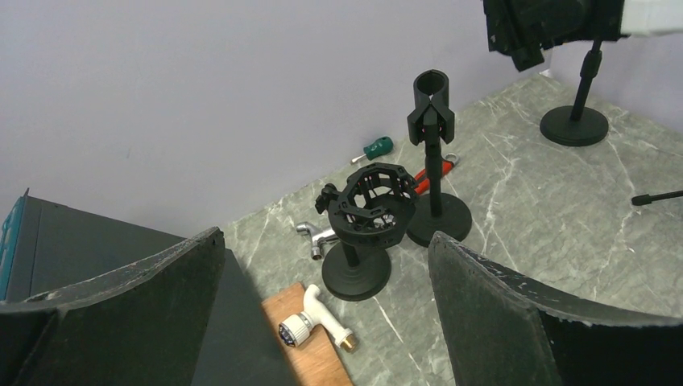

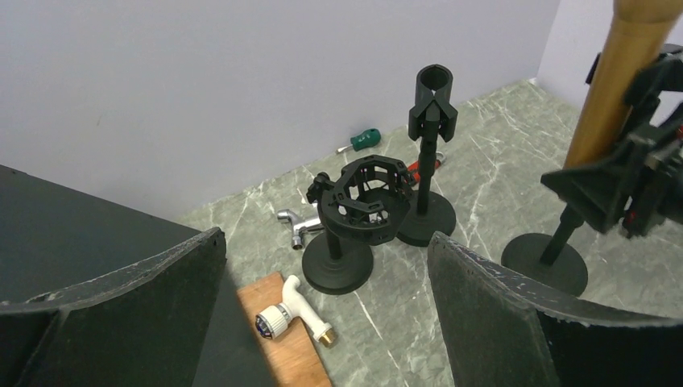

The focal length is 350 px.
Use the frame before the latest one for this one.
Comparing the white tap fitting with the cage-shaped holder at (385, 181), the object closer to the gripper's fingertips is the cage-shaped holder.
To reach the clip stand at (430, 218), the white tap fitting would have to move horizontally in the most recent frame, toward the right.
